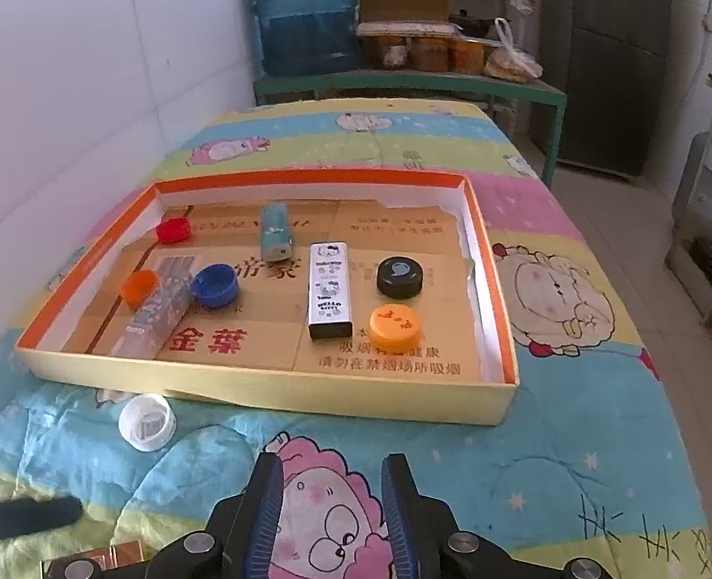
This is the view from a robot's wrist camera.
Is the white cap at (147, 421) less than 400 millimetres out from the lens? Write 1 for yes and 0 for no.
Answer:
1
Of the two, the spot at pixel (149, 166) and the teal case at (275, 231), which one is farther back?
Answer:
the spot at pixel (149, 166)
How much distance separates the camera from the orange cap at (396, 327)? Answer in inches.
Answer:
~8.8 inches
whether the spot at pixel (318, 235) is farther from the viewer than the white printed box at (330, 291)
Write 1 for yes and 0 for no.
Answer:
1
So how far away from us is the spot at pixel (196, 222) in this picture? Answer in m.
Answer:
~0.353 metres
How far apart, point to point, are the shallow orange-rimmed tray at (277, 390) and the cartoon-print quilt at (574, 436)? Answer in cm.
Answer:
~15.4 centimetres
